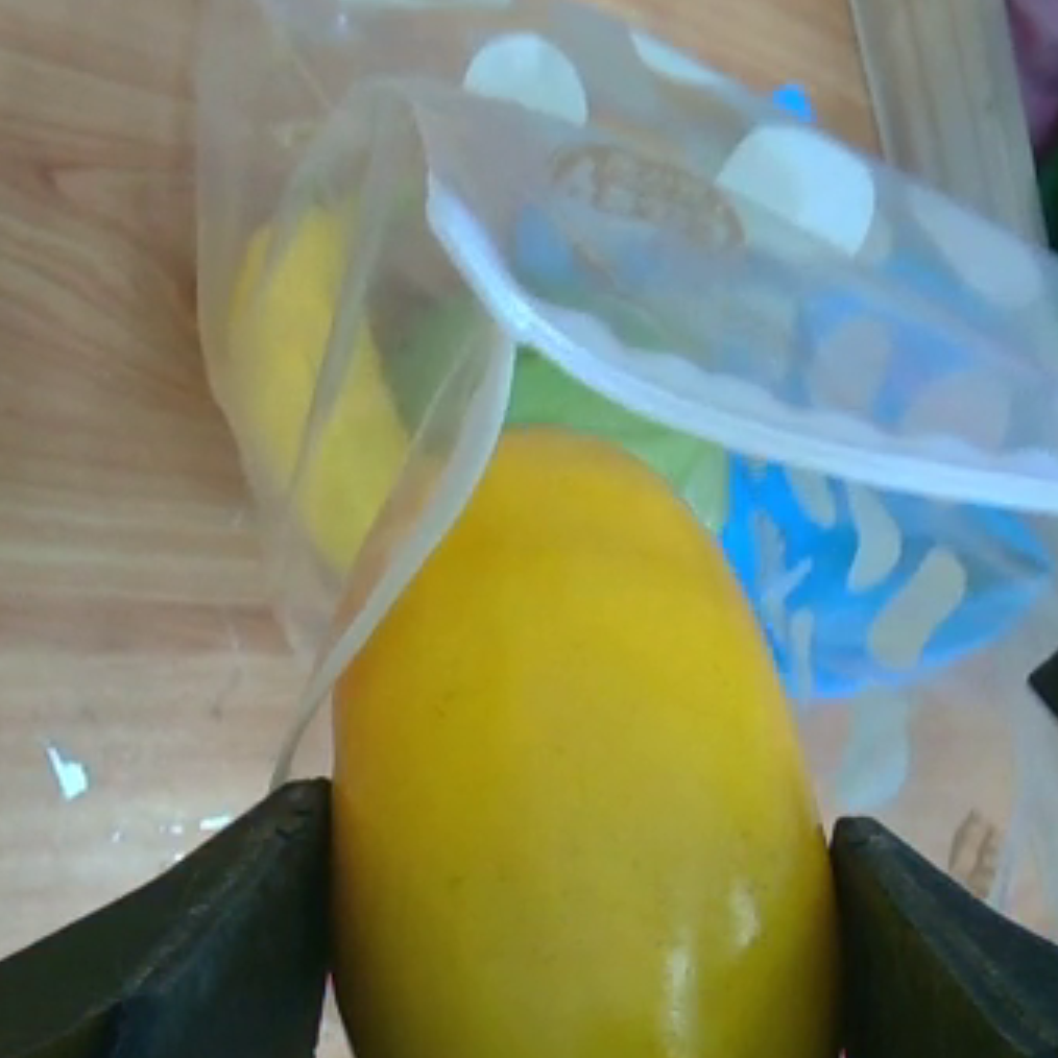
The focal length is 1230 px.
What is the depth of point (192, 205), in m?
0.317
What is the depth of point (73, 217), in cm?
30.0
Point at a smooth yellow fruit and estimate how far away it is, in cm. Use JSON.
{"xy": [590, 921], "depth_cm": 11.5}
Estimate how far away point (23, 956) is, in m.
0.094
